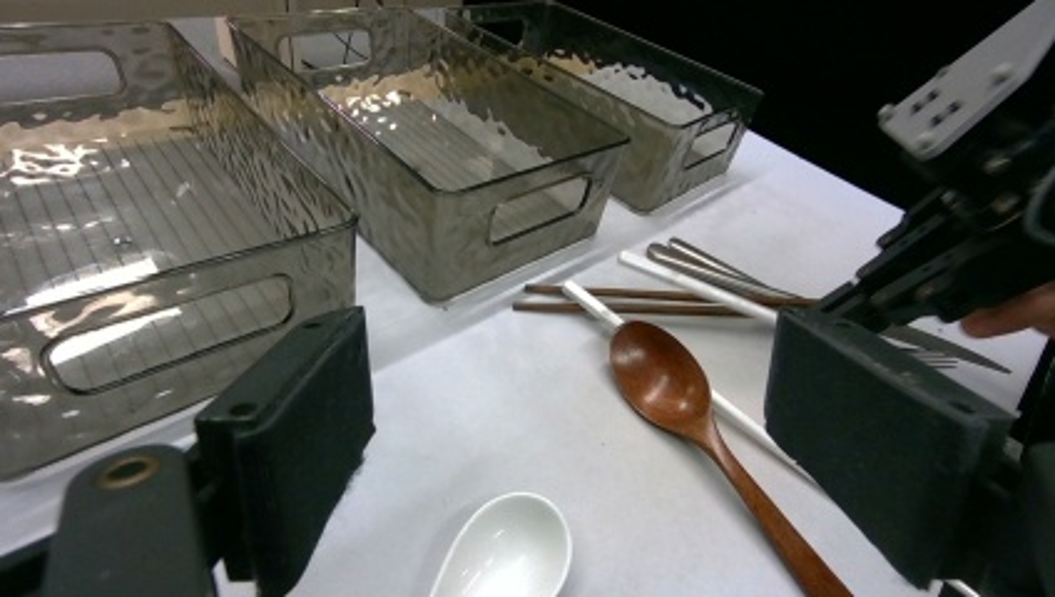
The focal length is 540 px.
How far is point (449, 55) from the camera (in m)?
0.461
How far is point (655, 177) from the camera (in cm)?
40.9
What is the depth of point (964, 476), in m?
0.062
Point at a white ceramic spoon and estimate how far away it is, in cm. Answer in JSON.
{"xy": [503, 548], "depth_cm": 20.6}
